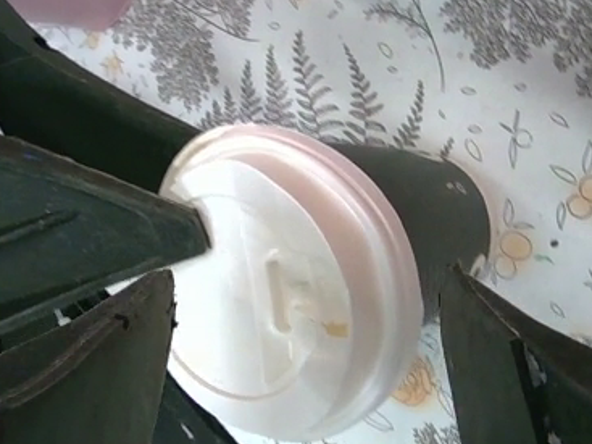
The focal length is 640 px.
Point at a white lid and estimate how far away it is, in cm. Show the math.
Location: (299, 314)
Edges: (287, 131), (299, 439)
Apparent size = sqrt((299 - 287)^2 + (439 - 131)^2) = 308 px
Physical size: about 8.3 cm
Depth = focal length * physical size / apparent size = 640 * 8.3 / 308 = 17.2 cm
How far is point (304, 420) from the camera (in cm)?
16.7
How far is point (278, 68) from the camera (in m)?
0.317
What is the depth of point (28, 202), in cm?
16.7
